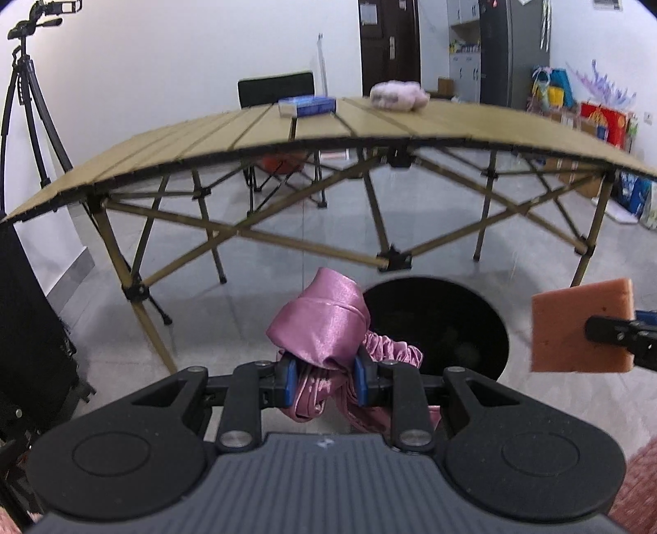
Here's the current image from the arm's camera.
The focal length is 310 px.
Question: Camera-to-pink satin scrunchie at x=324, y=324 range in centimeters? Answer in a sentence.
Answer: The scene depth at the pink satin scrunchie at x=324, y=324 is 13.1 cm.

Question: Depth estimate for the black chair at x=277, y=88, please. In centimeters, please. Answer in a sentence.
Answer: The image puts the black chair at x=277, y=88 at a depth of 126.0 cm.

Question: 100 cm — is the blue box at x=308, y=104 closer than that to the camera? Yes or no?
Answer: yes

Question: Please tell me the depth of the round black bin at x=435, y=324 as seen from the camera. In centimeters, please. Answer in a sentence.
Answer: In this image, the depth of the round black bin at x=435, y=324 is roughly 48.8 cm.

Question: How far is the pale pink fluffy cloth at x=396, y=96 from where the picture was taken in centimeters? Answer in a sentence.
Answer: The camera's distance to the pale pink fluffy cloth at x=396, y=96 comes out to 39.7 cm.

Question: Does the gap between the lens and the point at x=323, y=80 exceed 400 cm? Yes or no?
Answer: no

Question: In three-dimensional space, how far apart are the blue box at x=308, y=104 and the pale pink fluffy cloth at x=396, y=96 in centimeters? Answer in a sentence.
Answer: The actual distance between the blue box at x=308, y=104 and the pale pink fluffy cloth at x=396, y=96 is close to 13.3 cm.

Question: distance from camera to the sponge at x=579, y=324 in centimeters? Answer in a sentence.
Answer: Looking through the camera, the sponge at x=579, y=324 is about 17.9 cm away.

